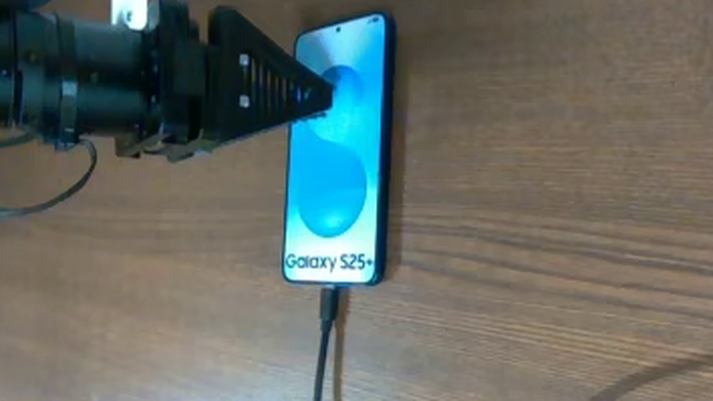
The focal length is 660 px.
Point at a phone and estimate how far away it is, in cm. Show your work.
Location: (339, 150)
Edge pixels: (333, 282), (344, 20)
Size in pixels = √((344 - 333)² + (282 - 20)²) = 262 px
Actual size ≈ 15.7 cm
Distance from the camera = focal length × actual size / size in pixels = 660 × 15.7 / 262 = 39.5 cm
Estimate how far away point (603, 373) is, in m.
0.301
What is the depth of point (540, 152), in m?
0.327
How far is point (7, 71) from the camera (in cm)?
28.4
